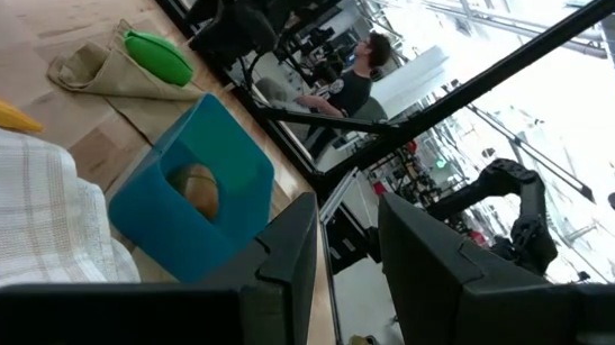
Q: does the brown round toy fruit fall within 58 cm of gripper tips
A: yes
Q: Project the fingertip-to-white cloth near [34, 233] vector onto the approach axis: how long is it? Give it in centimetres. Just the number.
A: 7.5
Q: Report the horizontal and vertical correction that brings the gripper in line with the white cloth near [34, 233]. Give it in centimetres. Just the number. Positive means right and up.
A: -16.9, -5.7
